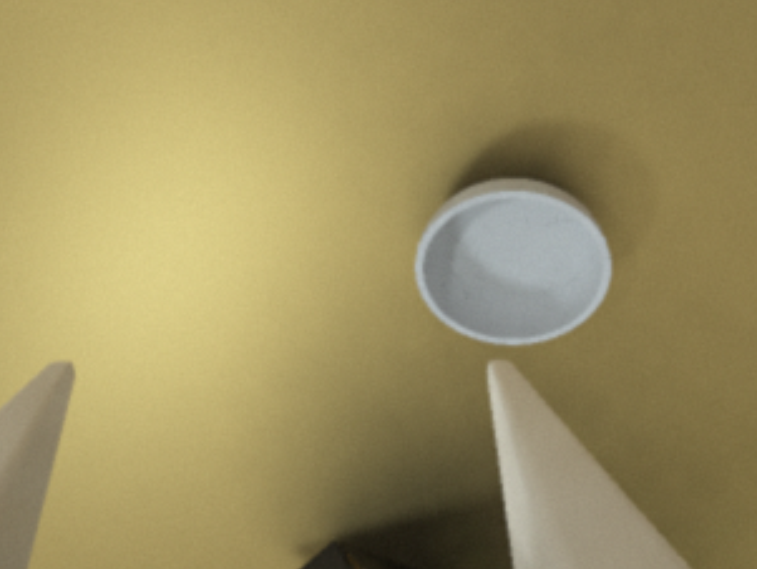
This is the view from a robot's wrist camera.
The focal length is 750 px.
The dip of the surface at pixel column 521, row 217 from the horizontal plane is 0 degrees.
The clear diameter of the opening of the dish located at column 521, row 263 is 4.7 centimetres.
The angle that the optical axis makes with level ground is 51 degrees.
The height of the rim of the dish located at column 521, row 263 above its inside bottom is 1.4 centimetres.
